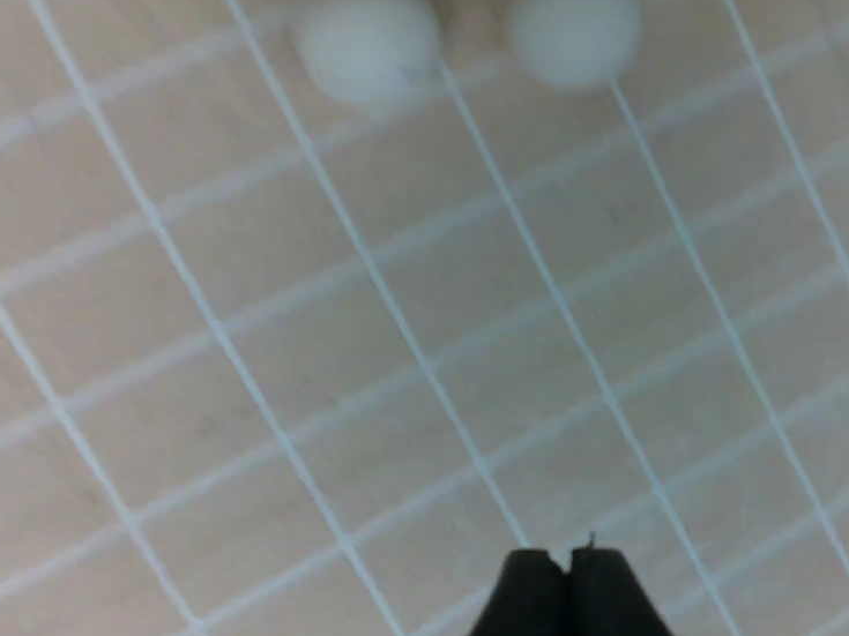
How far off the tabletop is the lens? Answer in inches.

12.3

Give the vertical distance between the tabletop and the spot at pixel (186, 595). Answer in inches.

0.0

